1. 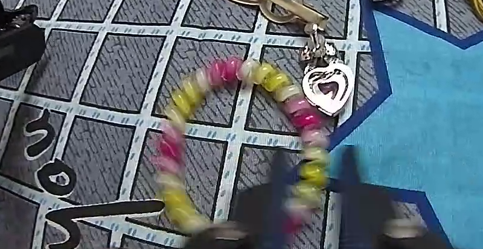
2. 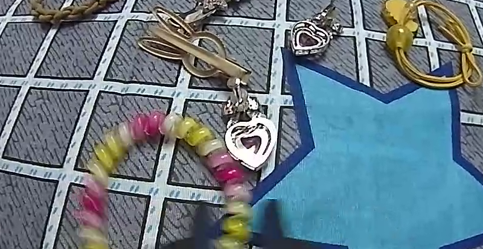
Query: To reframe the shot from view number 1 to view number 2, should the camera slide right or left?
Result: right
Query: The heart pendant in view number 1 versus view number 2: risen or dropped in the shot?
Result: risen
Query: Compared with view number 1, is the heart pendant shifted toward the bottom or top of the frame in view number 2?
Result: bottom
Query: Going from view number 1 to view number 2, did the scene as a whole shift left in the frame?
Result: yes
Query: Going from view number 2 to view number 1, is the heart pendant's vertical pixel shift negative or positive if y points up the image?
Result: positive
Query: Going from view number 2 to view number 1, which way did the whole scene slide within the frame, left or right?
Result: right
